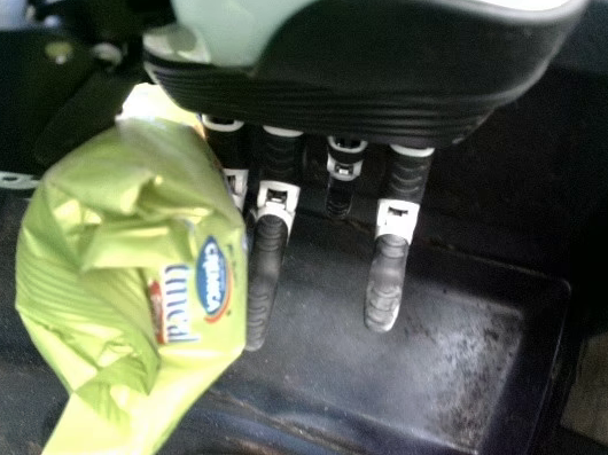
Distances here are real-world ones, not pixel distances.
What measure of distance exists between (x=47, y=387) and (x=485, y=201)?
0.28m

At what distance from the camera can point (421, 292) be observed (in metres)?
0.37

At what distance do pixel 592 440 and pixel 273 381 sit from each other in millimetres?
292

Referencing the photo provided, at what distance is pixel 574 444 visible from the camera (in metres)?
0.18

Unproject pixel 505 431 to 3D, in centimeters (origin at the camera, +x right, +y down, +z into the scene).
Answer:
(16.1, 16.6, 29.0)

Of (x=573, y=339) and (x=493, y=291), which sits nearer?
(x=573, y=339)

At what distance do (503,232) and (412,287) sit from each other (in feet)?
0.37

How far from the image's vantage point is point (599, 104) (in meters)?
0.12

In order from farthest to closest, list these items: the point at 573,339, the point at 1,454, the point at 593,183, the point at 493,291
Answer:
the point at 493,291 → the point at 573,339 → the point at 593,183 → the point at 1,454

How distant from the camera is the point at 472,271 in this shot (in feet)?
1.11

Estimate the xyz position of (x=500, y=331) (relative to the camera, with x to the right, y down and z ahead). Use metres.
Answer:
(0.166, 0.089, 0.326)

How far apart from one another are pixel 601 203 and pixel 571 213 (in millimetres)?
29

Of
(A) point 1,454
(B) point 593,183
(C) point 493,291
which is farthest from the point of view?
(C) point 493,291

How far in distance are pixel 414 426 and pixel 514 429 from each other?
8.6cm

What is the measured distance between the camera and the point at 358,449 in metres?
0.32

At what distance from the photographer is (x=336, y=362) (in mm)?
376

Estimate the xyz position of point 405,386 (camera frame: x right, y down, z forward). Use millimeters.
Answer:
(88, 140, 345)

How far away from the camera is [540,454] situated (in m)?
0.23

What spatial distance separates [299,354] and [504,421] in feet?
0.64

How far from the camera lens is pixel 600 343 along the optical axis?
0.19 m

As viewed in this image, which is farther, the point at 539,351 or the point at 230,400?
the point at 230,400

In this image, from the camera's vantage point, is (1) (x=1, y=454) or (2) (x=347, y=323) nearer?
(1) (x=1, y=454)

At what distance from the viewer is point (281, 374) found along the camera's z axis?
391 millimetres
